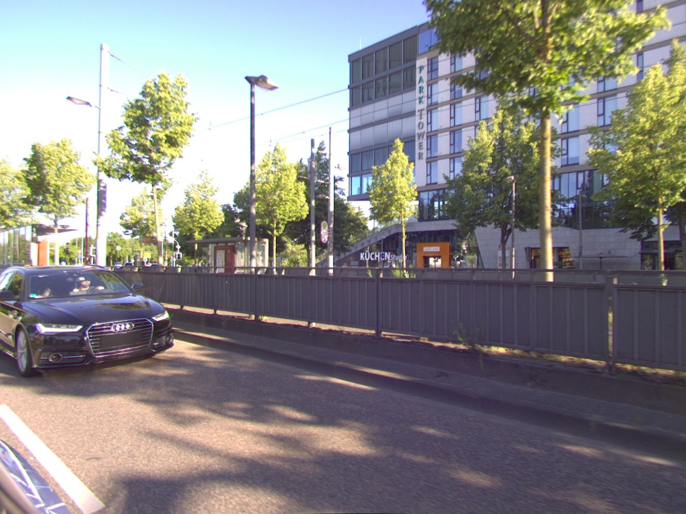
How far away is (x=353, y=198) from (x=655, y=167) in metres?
44.3

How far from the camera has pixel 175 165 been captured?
11242 mm

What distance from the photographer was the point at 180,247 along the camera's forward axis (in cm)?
6112

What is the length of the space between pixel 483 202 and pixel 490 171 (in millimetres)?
5100

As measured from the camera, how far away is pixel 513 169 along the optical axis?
26.8m

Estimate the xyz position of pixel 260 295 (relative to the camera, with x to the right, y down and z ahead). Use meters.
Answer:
(-1.49, 0.67, 7.78)

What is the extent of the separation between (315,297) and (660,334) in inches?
177

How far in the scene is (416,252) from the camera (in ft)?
195

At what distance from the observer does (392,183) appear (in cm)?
1917

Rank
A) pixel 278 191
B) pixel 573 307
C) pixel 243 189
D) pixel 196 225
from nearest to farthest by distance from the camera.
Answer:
1. pixel 573 307
2. pixel 278 191
3. pixel 196 225
4. pixel 243 189

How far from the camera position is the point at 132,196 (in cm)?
4082

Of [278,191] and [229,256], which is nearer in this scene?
[278,191]

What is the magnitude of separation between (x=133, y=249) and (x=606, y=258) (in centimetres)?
4382

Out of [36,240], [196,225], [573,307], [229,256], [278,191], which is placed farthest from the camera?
[196,225]

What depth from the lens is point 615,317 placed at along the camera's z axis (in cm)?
394

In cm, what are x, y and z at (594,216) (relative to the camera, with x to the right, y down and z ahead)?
(2412, -373, 4007)

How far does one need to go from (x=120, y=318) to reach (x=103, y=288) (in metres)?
1.81

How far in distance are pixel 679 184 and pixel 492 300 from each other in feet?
40.3

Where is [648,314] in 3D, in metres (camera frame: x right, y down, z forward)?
(2.78, 0.51, 3.77)

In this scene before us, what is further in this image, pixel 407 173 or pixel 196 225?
pixel 196 225

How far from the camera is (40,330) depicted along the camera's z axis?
6.28m

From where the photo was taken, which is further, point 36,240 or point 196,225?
point 196,225

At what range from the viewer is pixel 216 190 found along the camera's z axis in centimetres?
3424
